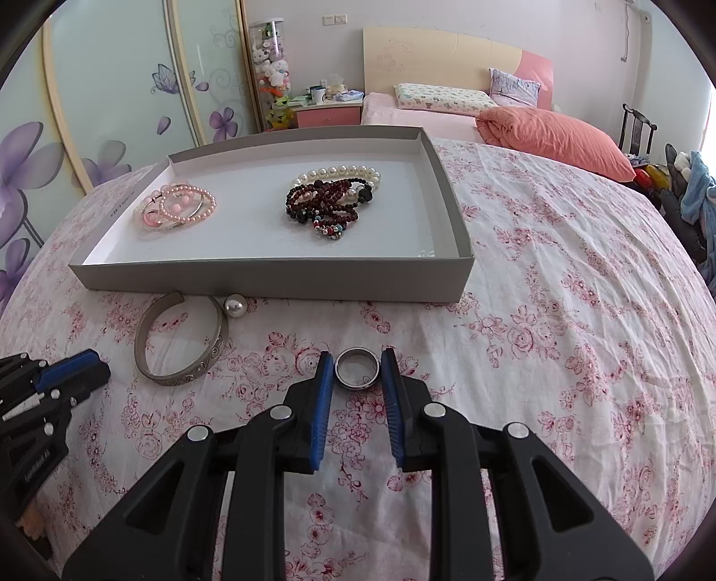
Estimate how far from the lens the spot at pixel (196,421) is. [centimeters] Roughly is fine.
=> 11 cm
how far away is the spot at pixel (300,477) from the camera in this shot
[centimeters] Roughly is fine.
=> 10 cm
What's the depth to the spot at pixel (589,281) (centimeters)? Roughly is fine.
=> 15 cm
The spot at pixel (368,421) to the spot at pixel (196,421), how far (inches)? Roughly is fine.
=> 3 in
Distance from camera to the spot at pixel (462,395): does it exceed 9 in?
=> nope
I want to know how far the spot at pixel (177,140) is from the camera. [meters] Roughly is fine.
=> 1.06 m
